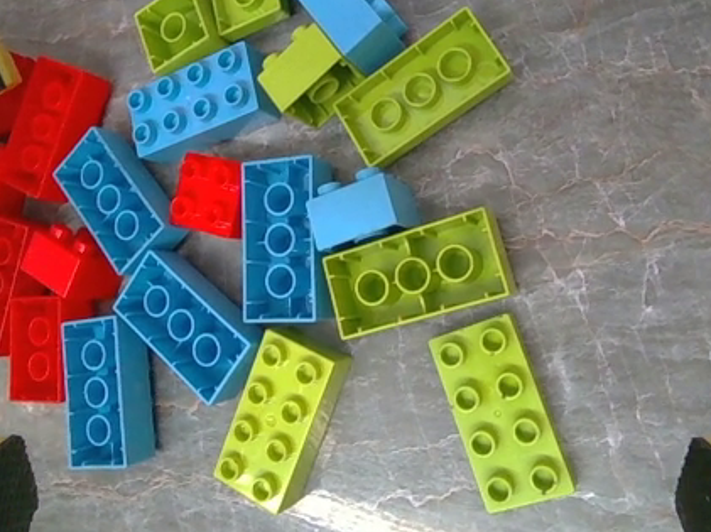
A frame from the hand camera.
Q: Wiping the photo from its left edge toward its right edge, which gets reached sooner, the yellow-green lego seen at (482, 360) or the light blue studded plastic brick seen at (286, 291)?
Options: the light blue studded plastic brick | the yellow-green lego
A: the light blue studded plastic brick
Q: With x increasing rightward in the image, would sorting the list [the light blue studded plastic brick seen at (286, 291), the yellow-green lego seen at (482, 360)] by ascending x leave it unchanged?
Options: no | yes
A: yes
